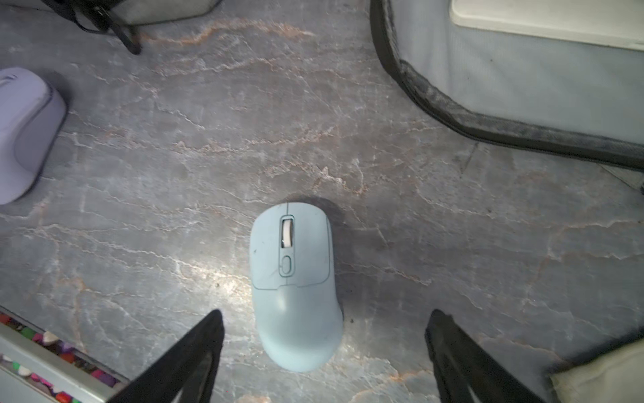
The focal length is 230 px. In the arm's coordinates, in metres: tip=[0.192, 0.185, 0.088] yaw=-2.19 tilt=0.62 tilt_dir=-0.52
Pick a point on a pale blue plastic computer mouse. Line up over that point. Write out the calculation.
Pale blue plastic computer mouse: at (293, 288)
Going straight down, the gripper lands at: (327, 298)
Error right in the picture ≈ -0.020 m
Error up in the picture ≈ 0.005 m
Picture right, in the arm's axes = (cos(yaw), sin(yaw)) = (cos(-2.19), sin(-2.19)) = (-0.580, -0.814)
Picture up, in the arm's axes = (-sin(yaw), cos(yaw)) = (0.814, -0.580)
Move = error right × picture right + error up × picture up = -0.020 × (-0.580, -0.814) + 0.005 × (0.814, -0.580) = (0.016, 0.013) m
Target = tip + move = (0.192, 0.185) + (0.016, 0.013) = (0.208, 0.198) m
Length of the move = √(0.016² + 0.013²) = 0.021 m
Lined up before the move (within 0.02 m)? 0.021 ≥ 0.02, so no
